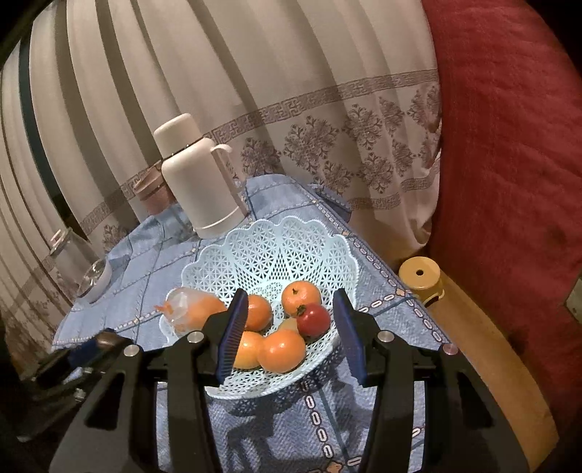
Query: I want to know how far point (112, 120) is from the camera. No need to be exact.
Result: 41 cm
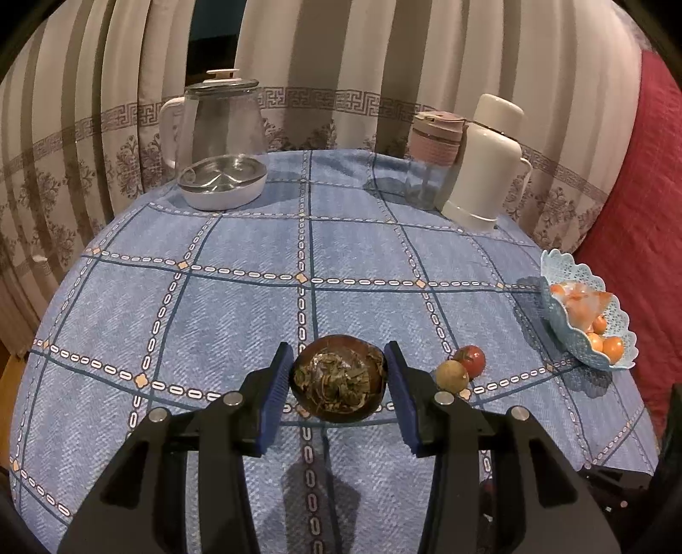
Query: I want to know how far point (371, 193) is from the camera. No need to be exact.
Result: 45 cm
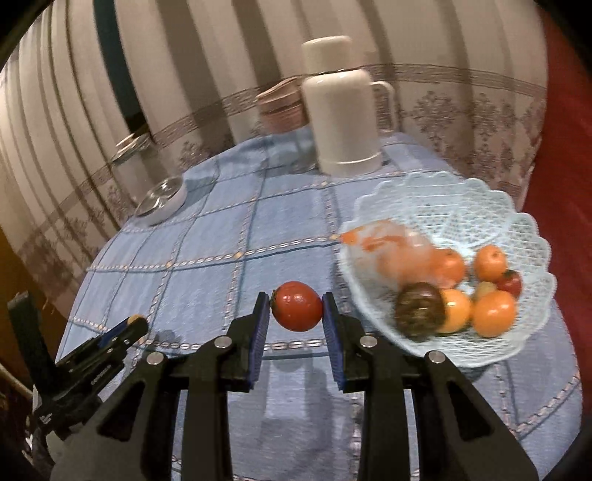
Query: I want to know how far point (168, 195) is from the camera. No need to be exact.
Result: 46 cm
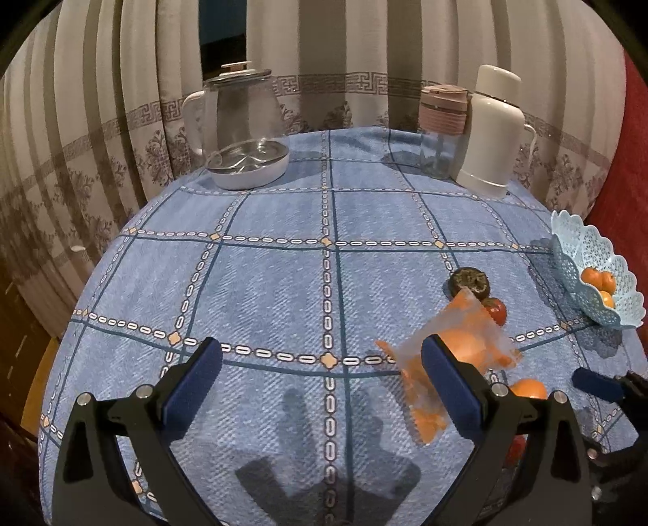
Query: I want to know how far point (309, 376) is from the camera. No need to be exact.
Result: 16 cm
